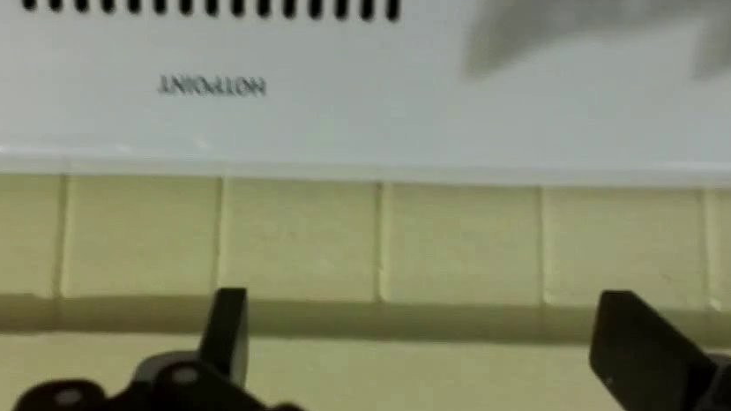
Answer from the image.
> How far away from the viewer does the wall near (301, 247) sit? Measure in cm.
~32.7 cm
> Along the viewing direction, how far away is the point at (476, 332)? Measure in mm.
~327 mm
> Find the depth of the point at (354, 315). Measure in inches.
~12.7 in
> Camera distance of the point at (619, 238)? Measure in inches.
~13.5 in
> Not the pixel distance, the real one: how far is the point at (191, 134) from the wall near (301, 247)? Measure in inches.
~3.3 in
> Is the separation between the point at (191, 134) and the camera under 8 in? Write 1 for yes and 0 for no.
0
